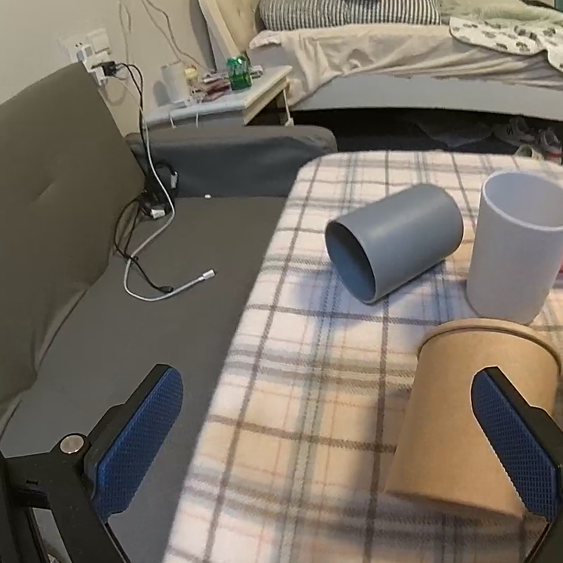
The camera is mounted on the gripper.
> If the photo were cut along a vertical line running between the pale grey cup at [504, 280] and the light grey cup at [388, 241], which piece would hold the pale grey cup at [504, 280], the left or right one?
right
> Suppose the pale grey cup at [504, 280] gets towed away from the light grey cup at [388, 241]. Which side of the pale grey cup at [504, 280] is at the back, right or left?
left
